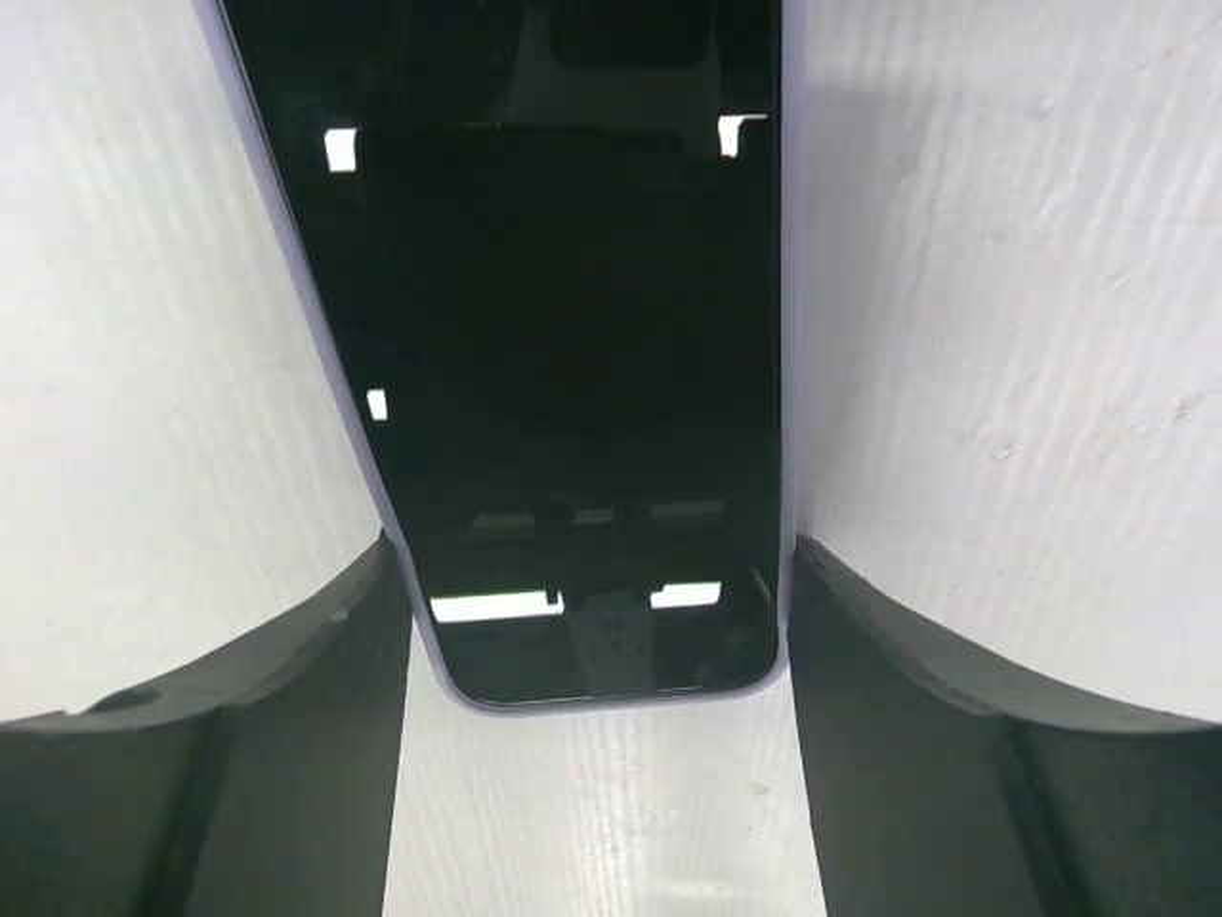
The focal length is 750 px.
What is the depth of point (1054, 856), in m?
0.062
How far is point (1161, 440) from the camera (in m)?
0.126
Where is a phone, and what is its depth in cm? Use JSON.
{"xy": [527, 190], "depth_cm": 9.7}
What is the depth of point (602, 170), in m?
0.096
